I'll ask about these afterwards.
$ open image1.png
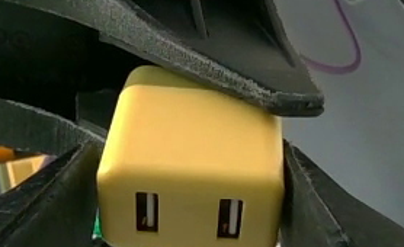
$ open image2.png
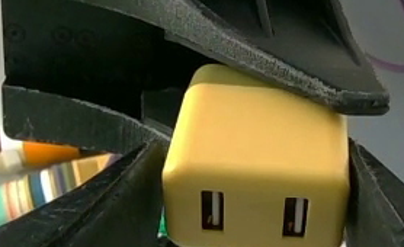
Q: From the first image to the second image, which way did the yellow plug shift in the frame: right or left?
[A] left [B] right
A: B
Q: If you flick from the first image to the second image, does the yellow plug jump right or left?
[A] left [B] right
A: B
